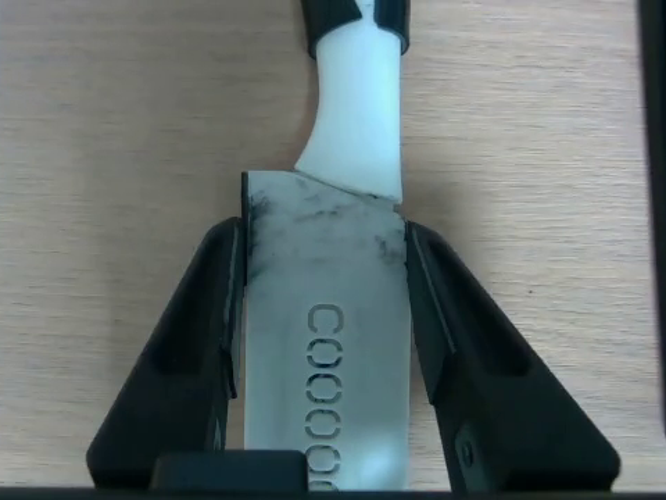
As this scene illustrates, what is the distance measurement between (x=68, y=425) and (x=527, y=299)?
6.13 inches

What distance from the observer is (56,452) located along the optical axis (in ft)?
0.440

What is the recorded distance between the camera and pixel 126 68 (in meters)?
0.150

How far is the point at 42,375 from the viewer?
0.447 feet

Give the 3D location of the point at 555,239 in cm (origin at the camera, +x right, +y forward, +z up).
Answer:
(7.6, 16.3, 0.4)

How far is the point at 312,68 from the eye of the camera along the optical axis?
0.156 m

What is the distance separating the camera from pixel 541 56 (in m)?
0.160

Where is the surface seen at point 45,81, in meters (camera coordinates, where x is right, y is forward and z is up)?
(-0.098, 0.146, 0.058)

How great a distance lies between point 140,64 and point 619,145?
0.166 metres

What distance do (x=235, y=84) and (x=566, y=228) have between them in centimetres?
12.5

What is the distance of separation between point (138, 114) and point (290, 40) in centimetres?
5.8

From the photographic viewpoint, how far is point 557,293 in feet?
0.530

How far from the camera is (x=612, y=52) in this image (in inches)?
6.36

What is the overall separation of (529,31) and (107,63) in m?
0.145

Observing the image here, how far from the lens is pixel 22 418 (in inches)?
5.27

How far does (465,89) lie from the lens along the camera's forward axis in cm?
15.9

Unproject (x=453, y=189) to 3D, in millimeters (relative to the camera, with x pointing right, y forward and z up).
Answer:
(41, 160, 21)

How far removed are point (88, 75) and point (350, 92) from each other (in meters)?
0.090
